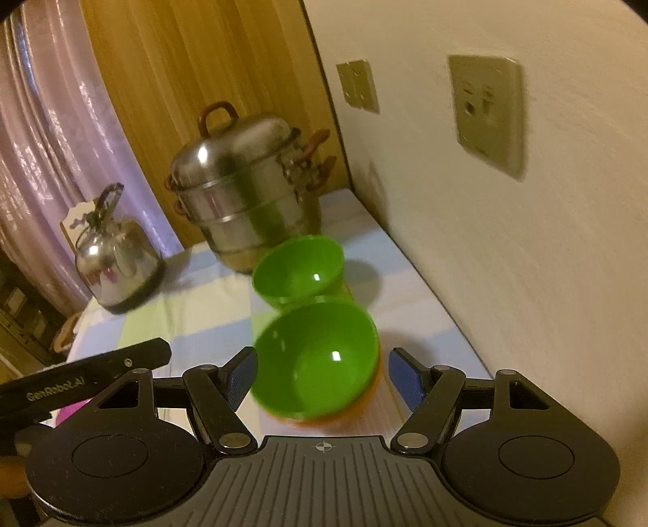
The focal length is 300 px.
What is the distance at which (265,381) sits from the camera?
0.331 meters

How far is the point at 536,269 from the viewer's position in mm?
200

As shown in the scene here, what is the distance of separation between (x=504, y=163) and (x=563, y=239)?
2.99 inches

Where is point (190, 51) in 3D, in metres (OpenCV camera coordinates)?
(-0.298, -0.525, 0.507)

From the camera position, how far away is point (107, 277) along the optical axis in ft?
1.976

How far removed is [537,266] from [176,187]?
22.67 inches

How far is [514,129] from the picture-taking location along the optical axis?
0.165m

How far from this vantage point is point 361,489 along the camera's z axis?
44 millimetres

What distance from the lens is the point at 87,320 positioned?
2.260 ft

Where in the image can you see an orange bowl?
[344, 419]

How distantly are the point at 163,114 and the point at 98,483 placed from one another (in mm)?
777

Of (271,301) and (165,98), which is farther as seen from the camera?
(165,98)

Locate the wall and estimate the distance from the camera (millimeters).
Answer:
(546, 284), 190 millimeters

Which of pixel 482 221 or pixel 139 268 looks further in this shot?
pixel 139 268

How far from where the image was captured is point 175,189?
51.8 centimetres

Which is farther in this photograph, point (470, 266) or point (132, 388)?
point (470, 266)

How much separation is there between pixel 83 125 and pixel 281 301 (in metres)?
1.686

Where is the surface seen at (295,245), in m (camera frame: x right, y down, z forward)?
(-0.041, -0.059, 0.524)

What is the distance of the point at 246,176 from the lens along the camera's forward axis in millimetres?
479
